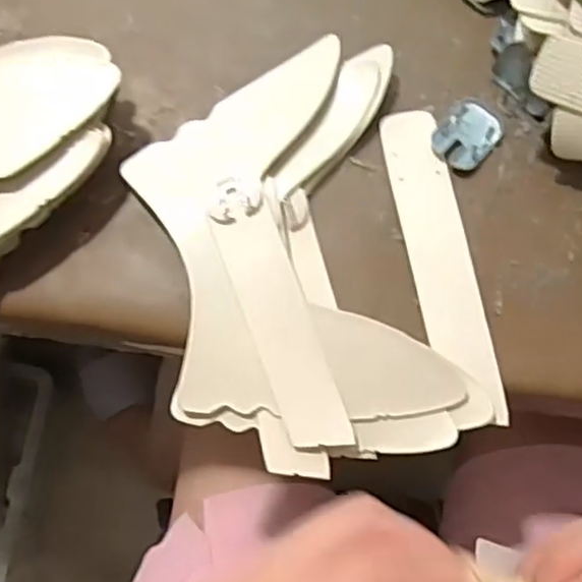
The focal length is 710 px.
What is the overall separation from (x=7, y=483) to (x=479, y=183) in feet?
2.460

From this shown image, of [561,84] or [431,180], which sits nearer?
[561,84]

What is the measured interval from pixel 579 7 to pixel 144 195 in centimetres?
23.7

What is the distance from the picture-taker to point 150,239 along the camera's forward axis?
382 mm

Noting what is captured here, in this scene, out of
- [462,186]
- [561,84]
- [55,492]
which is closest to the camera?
[561,84]

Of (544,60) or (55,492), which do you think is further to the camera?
(55,492)

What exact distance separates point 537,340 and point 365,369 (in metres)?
0.092

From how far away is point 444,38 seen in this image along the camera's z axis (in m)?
0.412

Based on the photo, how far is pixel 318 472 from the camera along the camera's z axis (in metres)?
0.359

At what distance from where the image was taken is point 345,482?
0.636m

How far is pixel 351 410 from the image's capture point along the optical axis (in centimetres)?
36.1

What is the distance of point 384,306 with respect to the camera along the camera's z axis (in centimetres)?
37.3

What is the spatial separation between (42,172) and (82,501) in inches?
32.93

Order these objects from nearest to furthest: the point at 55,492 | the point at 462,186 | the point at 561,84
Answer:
the point at 561,84 < the point at 462,186 < the point at 55,492

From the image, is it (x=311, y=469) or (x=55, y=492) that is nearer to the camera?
(x=311, y=469)

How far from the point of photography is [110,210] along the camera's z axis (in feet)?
1.286

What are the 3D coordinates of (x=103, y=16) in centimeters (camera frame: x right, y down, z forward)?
(-11.1, -16.2, 42.3)

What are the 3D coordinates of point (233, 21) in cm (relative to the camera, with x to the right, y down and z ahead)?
(-3.4, -15.8, 41.9)

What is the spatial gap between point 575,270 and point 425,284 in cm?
8.1

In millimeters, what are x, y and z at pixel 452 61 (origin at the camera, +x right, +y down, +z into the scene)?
(93, -132, 408)

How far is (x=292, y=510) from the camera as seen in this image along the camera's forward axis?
20.29 inches

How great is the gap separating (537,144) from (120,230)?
0.235 meters

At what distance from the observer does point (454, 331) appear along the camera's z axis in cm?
37.1
